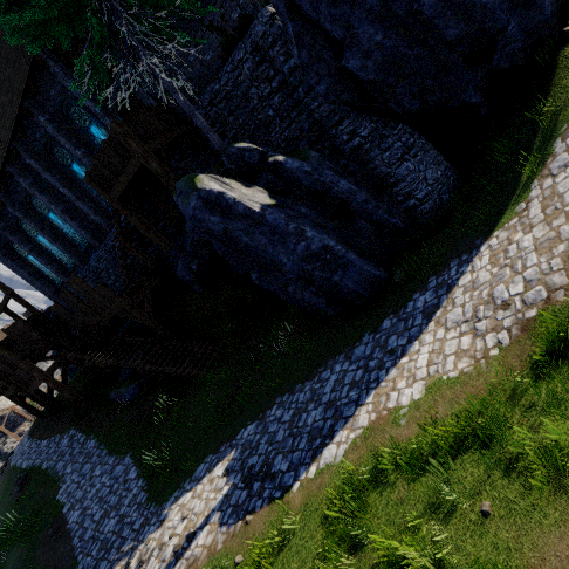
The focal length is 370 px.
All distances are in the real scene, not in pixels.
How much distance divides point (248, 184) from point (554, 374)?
29.8 ft

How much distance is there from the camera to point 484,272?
7760mm

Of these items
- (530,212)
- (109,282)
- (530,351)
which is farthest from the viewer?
(109,282)

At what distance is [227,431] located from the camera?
474 inches

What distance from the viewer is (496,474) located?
497 centimetres

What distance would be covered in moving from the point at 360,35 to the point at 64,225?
2075 cm

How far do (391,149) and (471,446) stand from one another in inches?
342

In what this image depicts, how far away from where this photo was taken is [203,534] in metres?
9.16

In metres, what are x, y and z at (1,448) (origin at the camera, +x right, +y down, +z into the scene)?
(-33.21, 19.44, 48.06)

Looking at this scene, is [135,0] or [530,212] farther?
[135,0]

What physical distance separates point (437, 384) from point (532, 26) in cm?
888

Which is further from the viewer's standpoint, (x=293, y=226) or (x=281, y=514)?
(x=293, y=226)

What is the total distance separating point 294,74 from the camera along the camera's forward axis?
11.5 m

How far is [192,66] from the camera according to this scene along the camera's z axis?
1372 cm

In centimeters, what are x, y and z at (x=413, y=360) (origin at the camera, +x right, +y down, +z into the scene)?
(280, 161, 786)

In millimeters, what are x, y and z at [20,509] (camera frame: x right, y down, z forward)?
(-12097, 10416, 18763)

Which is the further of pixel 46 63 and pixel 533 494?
pixel 46 63

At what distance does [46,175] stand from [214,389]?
14547 mm

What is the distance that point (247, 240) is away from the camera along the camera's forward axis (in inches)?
437

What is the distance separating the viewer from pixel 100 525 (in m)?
13.4

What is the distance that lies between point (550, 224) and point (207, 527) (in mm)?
10083

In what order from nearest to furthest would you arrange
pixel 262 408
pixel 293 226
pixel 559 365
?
pixel 559 365 < pixel 293 226 < pixel 262 408

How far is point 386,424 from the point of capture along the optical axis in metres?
7.16
